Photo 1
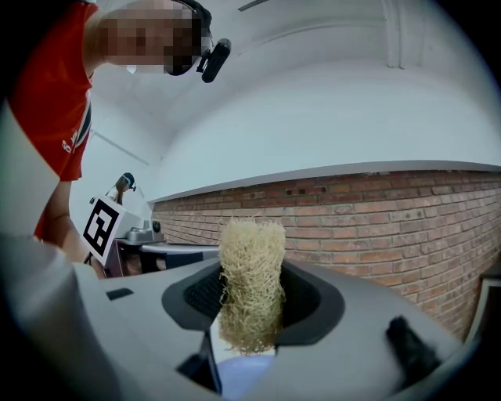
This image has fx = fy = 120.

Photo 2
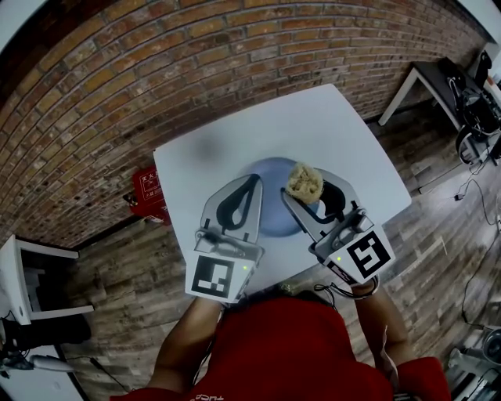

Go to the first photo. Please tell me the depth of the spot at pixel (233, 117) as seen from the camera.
~43.5 in

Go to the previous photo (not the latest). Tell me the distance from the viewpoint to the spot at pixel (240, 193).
~34.2 in

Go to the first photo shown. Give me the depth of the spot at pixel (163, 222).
~53.7 in

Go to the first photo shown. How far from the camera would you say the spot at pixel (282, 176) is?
~25.1 in

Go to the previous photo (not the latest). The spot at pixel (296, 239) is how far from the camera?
~22.6 in

